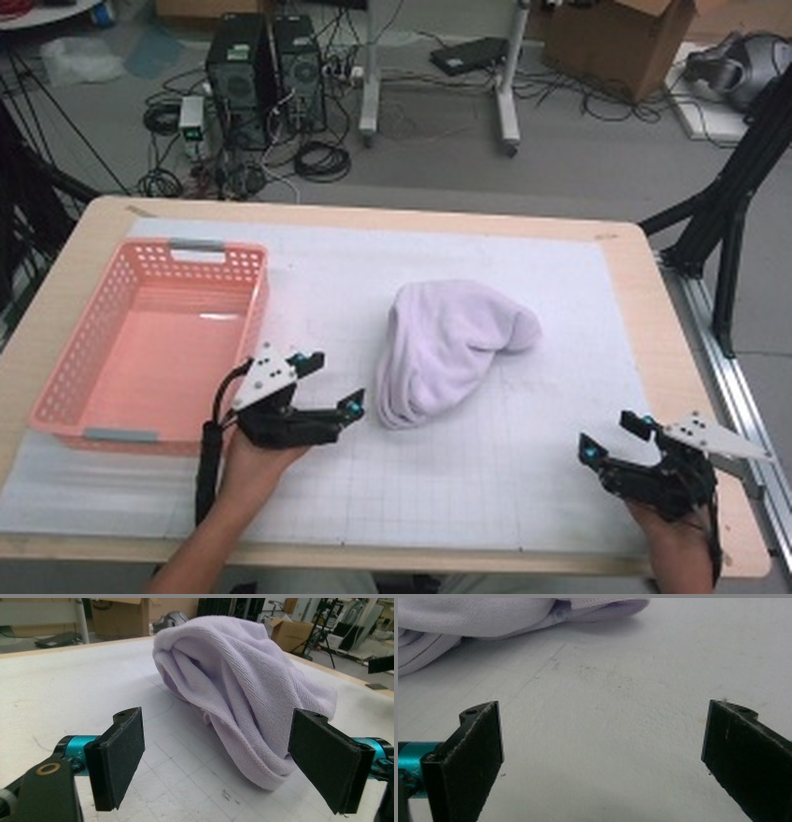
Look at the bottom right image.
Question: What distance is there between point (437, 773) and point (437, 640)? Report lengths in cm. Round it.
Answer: Roughly 21 centimetres

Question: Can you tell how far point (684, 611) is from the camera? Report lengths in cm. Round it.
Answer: Roughly 26 centimetres

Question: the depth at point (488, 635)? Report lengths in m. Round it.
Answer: Roughly 0.22 metres

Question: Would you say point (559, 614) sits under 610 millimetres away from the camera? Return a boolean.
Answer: True

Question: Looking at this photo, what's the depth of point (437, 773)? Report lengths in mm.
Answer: Roughly 62 millimetres

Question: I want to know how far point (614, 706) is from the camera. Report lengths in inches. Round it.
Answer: Roughly 7 inches

